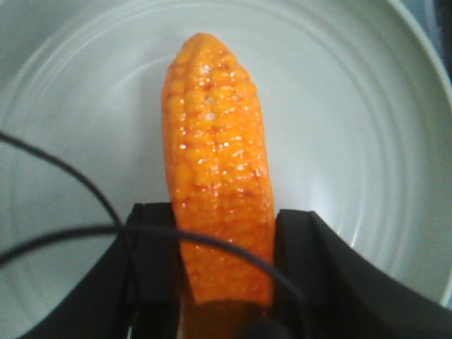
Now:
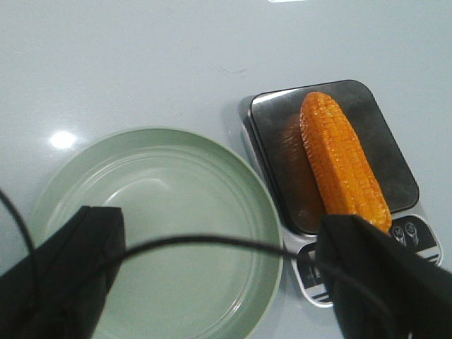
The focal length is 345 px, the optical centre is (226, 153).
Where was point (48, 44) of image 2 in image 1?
out of view
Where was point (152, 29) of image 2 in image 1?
out of view
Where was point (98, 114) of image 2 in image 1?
out of view
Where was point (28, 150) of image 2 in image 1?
out of view
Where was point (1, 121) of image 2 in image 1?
out of view
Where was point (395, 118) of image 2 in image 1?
out of view
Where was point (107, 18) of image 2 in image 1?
out of view
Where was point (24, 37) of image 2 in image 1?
out of view
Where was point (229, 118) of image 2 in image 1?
out of view
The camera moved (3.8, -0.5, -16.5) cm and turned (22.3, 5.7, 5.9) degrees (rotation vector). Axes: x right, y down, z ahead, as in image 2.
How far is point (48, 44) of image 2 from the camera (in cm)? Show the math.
In image 1: out of view, so can't triangulate
Depth by eye ~ 36.5 cm
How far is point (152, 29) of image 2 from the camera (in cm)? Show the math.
In image 1: out of view, so can't triangulate
Depth by eye ~ 39.9 cm
